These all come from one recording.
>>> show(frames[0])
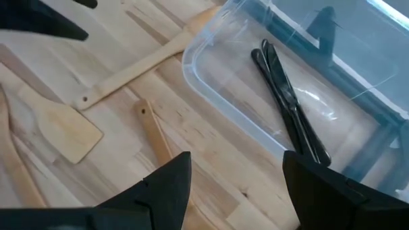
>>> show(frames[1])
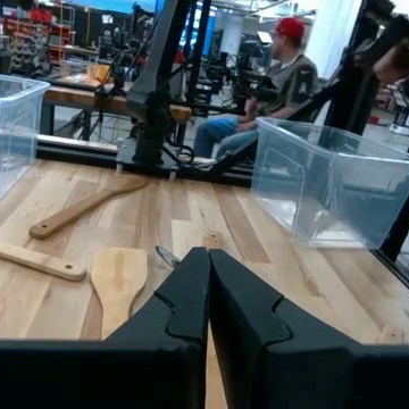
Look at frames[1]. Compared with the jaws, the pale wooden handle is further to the left in the image.
